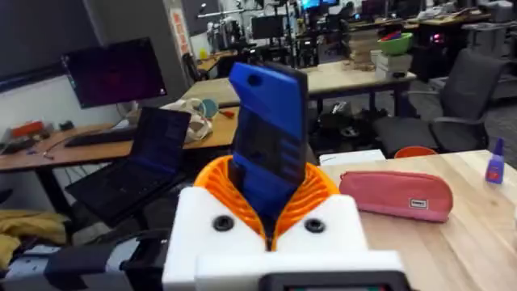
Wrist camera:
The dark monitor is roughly 0.32 m across.
